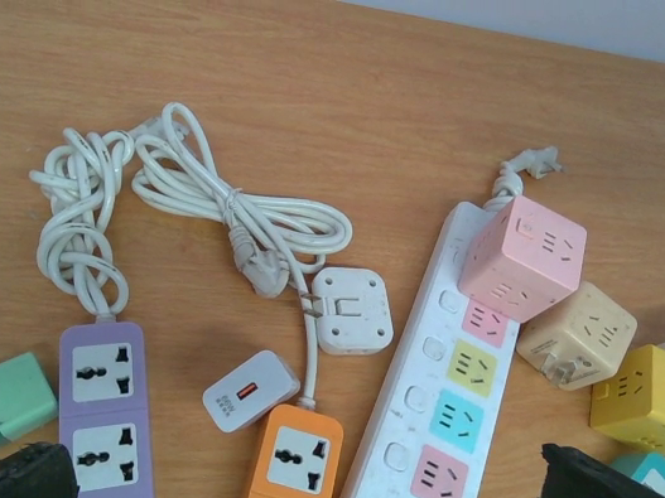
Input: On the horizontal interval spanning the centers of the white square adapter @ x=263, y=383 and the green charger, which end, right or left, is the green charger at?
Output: left
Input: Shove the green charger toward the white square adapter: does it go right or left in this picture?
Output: right
